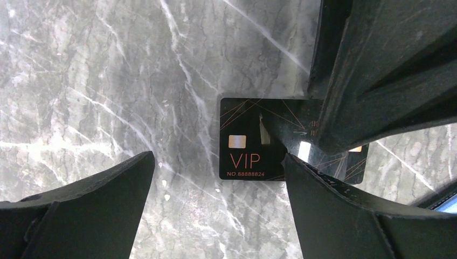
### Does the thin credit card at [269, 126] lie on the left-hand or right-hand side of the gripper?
The answer is right.

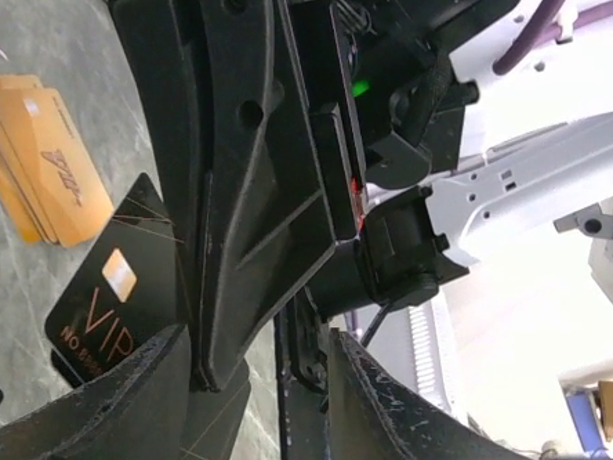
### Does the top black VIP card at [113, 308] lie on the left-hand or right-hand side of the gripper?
The answer is left.

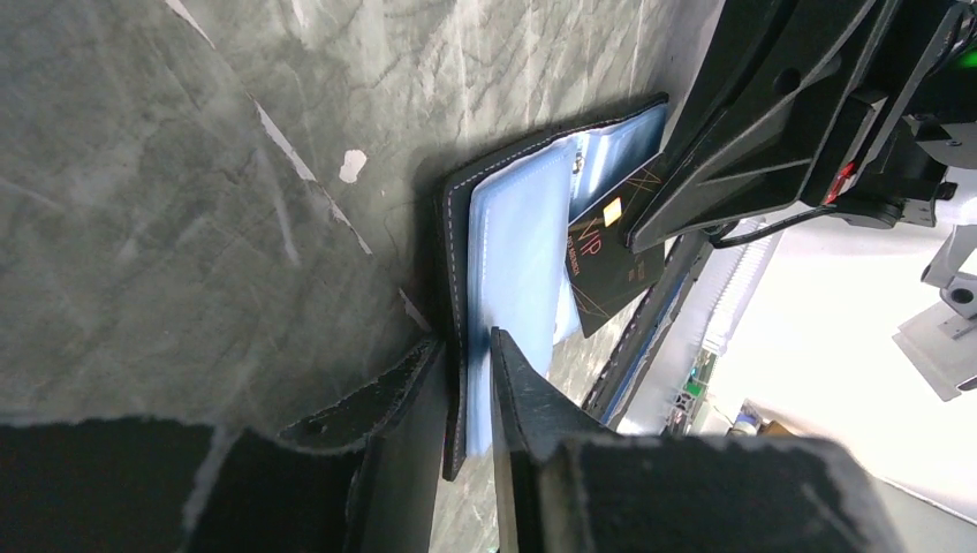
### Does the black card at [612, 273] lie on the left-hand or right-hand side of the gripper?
The answer is right.

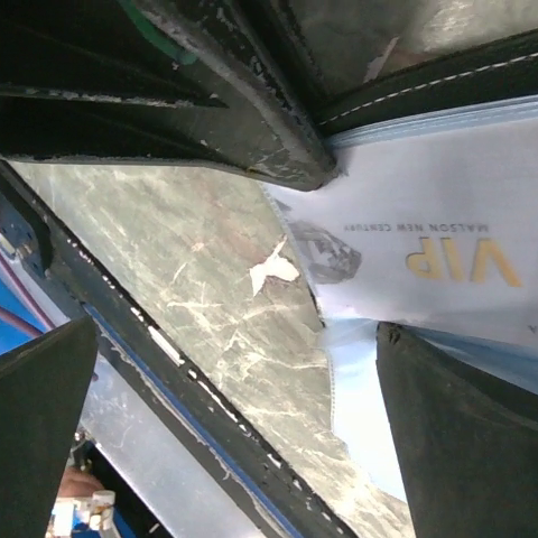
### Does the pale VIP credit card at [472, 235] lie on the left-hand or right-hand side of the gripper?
The answer is right.

